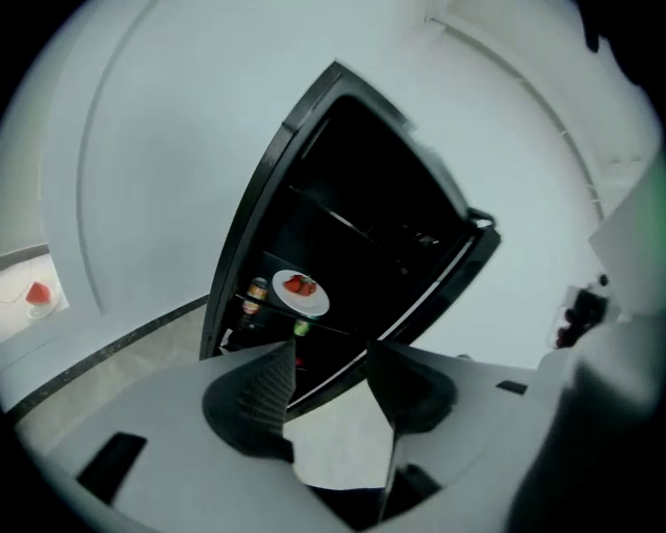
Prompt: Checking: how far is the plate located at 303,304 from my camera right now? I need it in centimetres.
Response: ~32.6cm

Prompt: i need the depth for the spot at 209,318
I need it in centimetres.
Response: ~23.9cm

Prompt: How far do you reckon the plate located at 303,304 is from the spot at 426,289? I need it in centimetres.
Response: ~25.5cm

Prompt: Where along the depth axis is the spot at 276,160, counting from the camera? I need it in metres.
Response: ~0.151m

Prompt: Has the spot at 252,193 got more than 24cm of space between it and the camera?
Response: No

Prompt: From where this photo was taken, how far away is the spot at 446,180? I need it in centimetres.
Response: ~19.7cm

